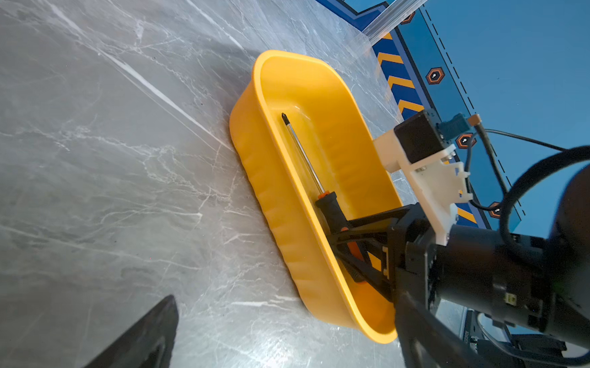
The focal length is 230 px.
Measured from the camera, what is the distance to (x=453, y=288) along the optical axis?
6.84 inches

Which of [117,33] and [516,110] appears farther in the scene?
[516,110]

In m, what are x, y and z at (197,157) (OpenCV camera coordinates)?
(-0.082, -0.021, 0.185)

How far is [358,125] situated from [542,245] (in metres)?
0.19

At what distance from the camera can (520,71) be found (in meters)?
0.56

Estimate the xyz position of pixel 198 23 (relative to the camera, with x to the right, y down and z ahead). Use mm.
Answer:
(-103, -159, 233)

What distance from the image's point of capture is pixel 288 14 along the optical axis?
1.261ft

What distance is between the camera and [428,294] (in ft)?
0.55

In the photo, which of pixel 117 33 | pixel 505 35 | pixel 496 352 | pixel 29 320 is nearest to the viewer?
pixel 29 320

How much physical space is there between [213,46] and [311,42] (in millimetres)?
230

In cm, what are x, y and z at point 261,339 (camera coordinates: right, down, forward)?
(-2.6, 11.2, 17.6)

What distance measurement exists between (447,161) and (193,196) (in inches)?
7.65

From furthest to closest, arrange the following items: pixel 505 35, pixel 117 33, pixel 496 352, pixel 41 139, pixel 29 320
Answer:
pixel 505 35 > pixel 496 352 > pixel 117 33 > pixel 41 139 > pixel 29 320

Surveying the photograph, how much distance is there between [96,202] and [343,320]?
18.4 centimetres

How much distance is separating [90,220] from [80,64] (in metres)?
0.10

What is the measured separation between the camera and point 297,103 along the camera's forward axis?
294 mm

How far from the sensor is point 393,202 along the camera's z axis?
283 mm

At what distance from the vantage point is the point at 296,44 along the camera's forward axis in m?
0.37

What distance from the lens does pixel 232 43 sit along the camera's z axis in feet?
0.85

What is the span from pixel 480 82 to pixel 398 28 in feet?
0.92

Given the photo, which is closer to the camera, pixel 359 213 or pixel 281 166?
pixel 281 166

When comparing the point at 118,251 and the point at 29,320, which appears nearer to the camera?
the point at 29,320

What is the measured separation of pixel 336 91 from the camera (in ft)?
0.92
